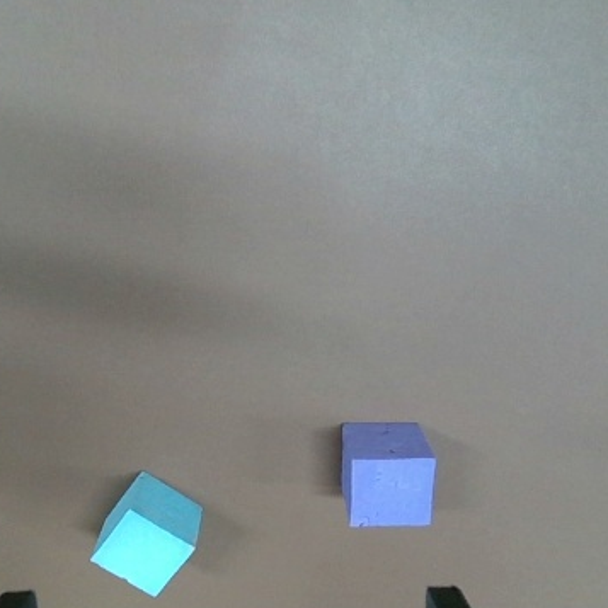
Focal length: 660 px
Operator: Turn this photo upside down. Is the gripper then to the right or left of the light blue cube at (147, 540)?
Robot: left
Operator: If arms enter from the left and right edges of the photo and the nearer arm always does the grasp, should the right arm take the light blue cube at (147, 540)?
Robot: no
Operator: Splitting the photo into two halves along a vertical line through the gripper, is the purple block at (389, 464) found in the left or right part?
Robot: right
